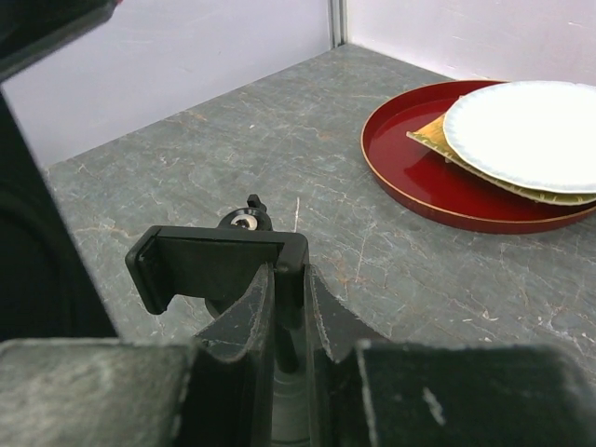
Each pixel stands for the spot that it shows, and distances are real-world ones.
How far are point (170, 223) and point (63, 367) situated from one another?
441 millimetres

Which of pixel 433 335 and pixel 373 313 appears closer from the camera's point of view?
pixel 433 335

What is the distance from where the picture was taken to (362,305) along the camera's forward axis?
13.25 inches

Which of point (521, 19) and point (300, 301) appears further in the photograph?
point (521, 19)

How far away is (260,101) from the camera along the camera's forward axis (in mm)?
652

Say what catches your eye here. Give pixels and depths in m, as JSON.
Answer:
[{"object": "phone stand", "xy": [219, 265], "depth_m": 0.161}]

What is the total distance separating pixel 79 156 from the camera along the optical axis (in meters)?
0.60

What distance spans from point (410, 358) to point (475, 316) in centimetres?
32.4

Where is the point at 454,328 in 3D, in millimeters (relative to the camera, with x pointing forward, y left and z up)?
(310, -136, -89)

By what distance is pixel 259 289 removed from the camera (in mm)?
116

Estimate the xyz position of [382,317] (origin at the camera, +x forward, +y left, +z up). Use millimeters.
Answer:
(326, -77, -83)

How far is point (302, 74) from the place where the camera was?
708 millimetres

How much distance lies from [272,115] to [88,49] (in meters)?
0.32

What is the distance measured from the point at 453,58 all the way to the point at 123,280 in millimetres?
625

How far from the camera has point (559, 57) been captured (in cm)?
49.8

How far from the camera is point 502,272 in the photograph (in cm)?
34.1

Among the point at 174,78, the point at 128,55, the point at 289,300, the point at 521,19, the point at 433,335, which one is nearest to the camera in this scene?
the point at 289,300

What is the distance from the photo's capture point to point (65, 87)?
0.61m
